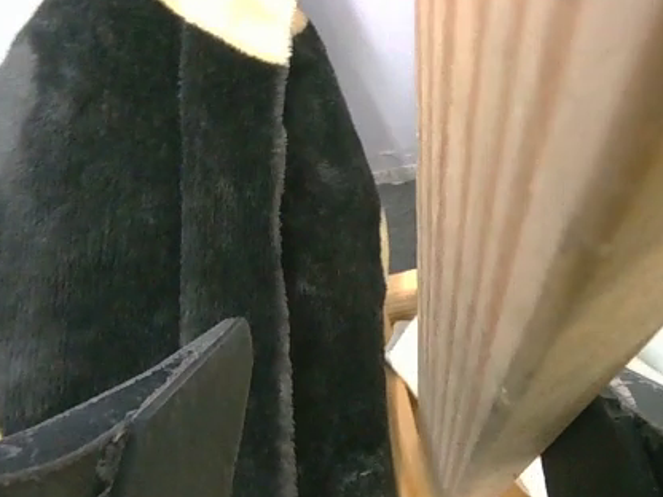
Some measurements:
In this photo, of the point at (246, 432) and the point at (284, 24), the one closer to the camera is the point at (246, 432).
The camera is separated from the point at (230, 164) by ten inches.
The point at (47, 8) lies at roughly eleven inches from the camera.
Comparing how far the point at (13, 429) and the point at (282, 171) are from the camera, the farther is the point at (282, 171).
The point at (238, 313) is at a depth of nine inches.
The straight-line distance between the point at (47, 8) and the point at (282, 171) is five inches.
